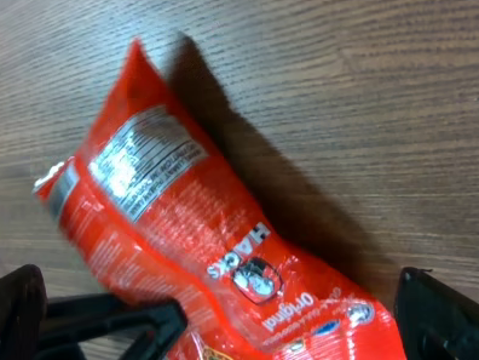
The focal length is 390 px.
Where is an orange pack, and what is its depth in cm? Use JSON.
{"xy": [166, 226], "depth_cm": 15.3}
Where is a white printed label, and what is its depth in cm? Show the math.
Location: (153, 152)
Edges: (107, 193), (180, 125)
Apparent size = √((180 − 107)² + (193 − 125)²) = 100 px
Real size ≈ 4.0 cm
Distance from the camera = focal length × real size / apparent size = 390 × 4.0 / 100 = 15.6 cm
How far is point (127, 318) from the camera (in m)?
0.172
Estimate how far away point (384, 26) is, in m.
0.134
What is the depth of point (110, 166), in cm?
15.7
